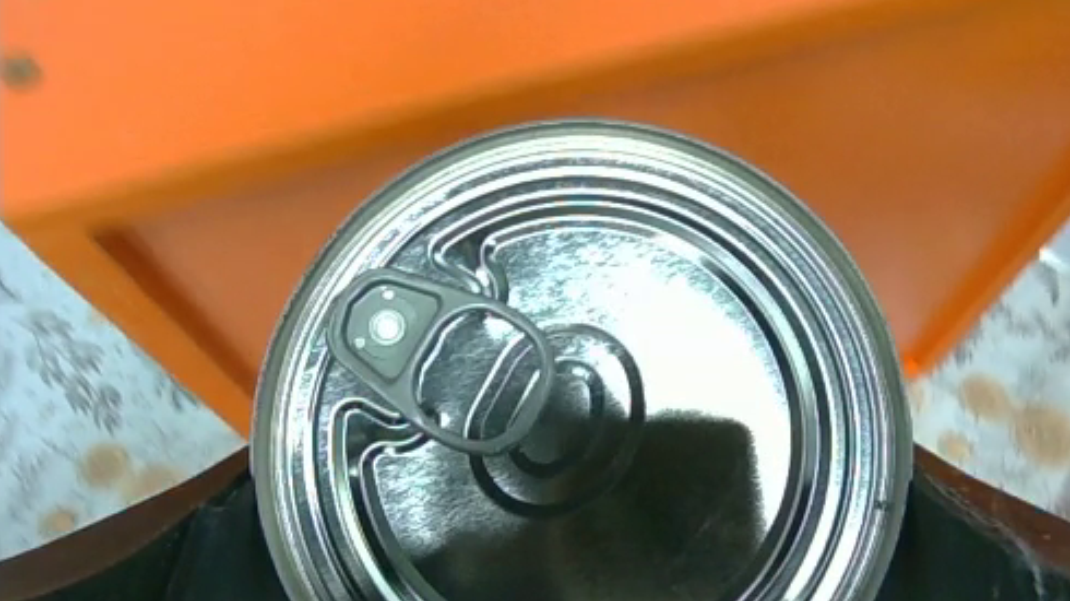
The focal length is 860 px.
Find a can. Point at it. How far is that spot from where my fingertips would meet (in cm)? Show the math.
Where the fingertips would meet: at (584, 420), depth ≈ 14.9 cm
Can: at (584, 425), depth ≈ 11.2 cm
Ahead = object depth − fingertip depth = 11.2 − 14.9 = -3.7 cm
Right of the fingertips ≈ 0.0 cm
Down from the fingertips ≈ -0.4 cm
Straight-line distance = √(ahead² + right² + down²) = √((-3.7)² + 0.0² + (-0.4)²) = 3.7 cm
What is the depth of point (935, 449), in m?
0.503
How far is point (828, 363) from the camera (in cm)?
10.9
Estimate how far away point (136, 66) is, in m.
0.185
